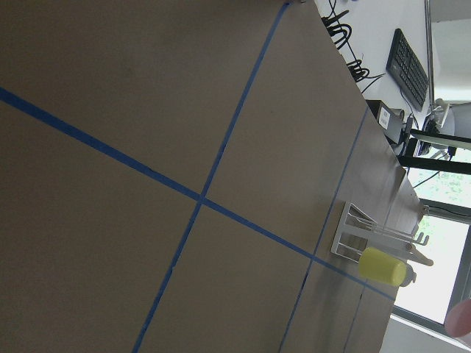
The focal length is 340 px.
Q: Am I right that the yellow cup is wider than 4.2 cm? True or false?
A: True
